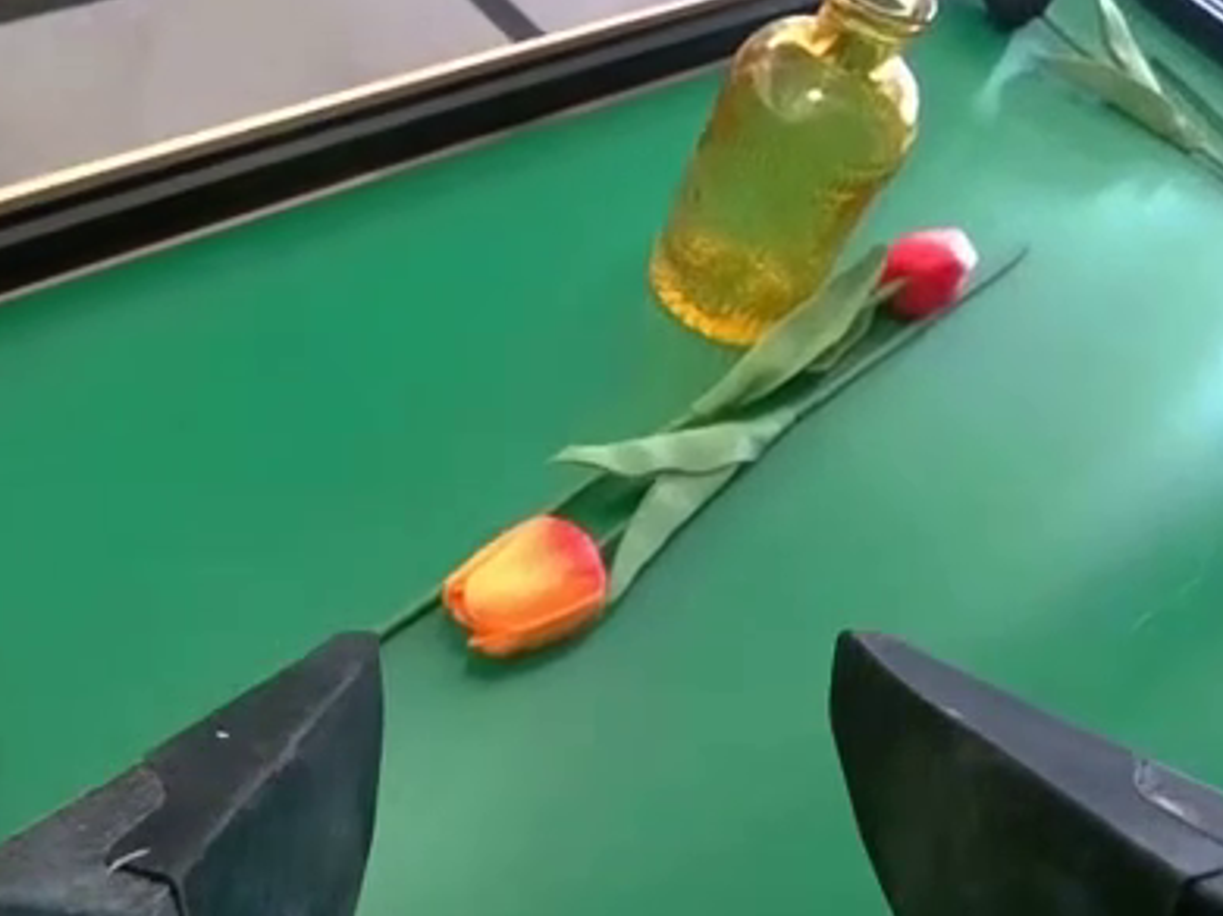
(1) check: width of the orange tulip at (528, 585) < 0.1 metres? Return JSON.
Solution: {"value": true}
(2) Check whether the red tulip at (929, 265) measures more than 0.06 metres from side to side. Return JSON.
Solution: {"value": false}
(3) Camera-wise, the red tulip at (929, 265) or the orange tulip at (528, 585), which is closer? Return JSON.
Solution: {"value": "orange tulip"}
